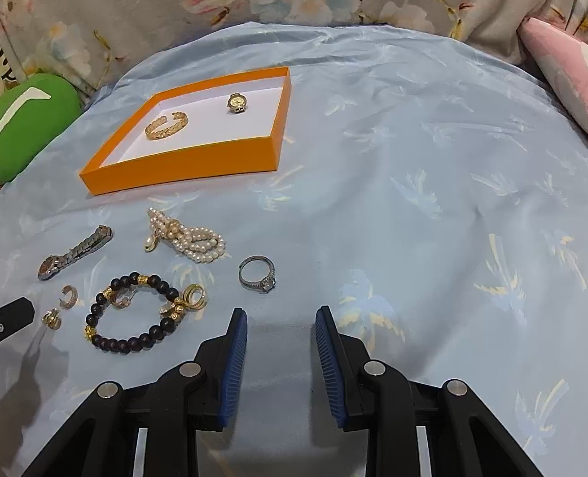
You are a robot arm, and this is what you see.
(1) Quick one: depth of the spot at (150,142)?
(a) 11.6 in
(b) 19.7 in
(c) 6.9 in
Solution: a
(2) Check whether the spot at (374,80) lies at a greater depth than the spot at (197,233).
(a) Yes
(b) No
Solution: a
(3) The spot at (150,142) to the spot at (197,233), how far?
(a) 2.8 in
(b) 4.8 in
(c) 8.1 in
Solution: c
